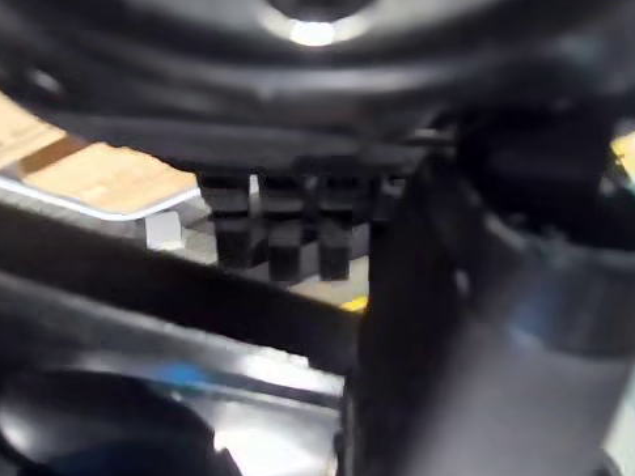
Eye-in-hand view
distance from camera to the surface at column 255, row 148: 0.06 m
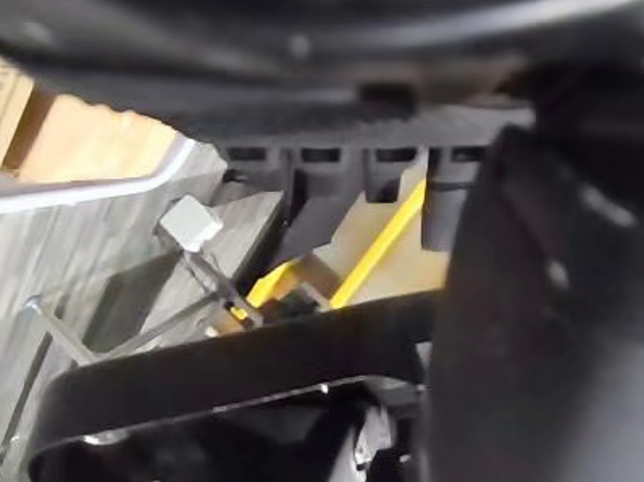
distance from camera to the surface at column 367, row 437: 0.21 m
